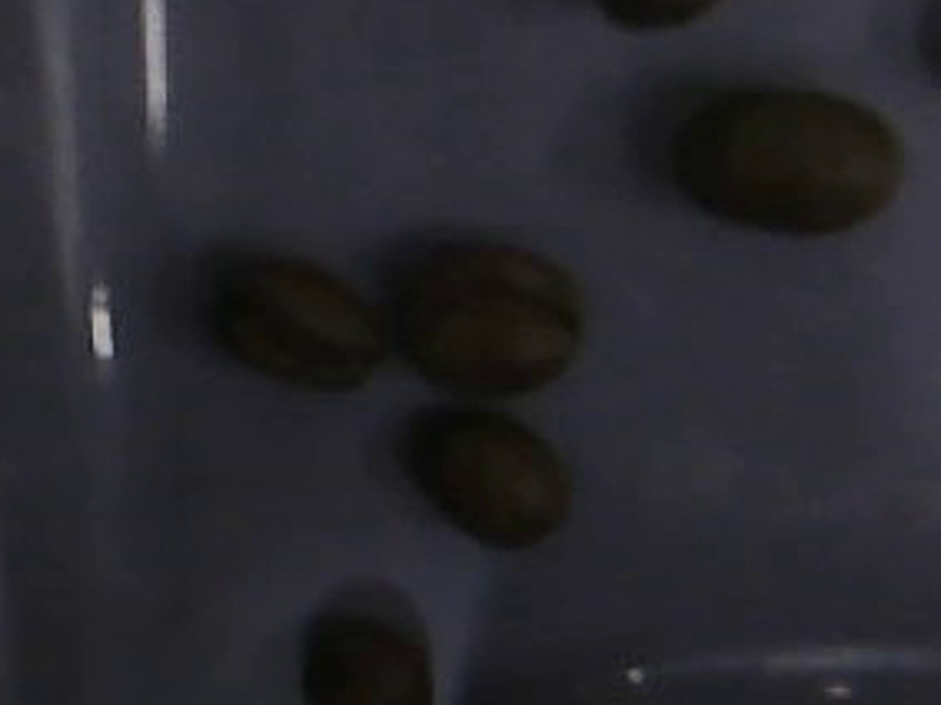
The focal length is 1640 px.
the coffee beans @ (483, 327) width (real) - 1.1 centimeters
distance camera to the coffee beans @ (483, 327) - 9.5 centimeters
